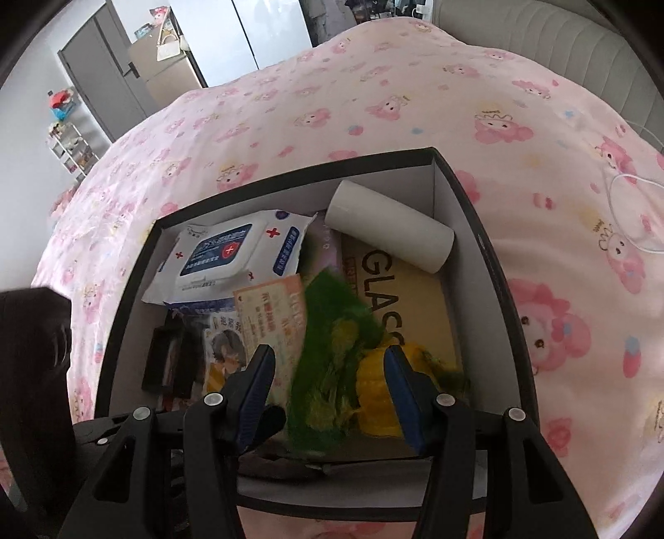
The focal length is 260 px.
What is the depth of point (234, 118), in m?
0.535
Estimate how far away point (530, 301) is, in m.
0.150
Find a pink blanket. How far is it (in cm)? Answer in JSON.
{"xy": [347, 83], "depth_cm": 47.0}
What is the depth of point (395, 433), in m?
0.117
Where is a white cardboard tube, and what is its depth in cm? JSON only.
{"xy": [358, 212], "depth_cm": 18.6}
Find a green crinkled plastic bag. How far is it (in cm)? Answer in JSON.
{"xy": [342, 328], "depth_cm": 15.0}
